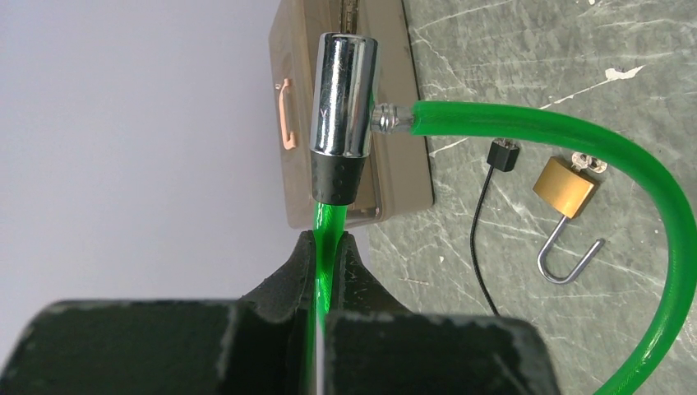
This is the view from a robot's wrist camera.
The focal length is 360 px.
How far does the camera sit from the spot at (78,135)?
0.651m
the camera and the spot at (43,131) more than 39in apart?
no
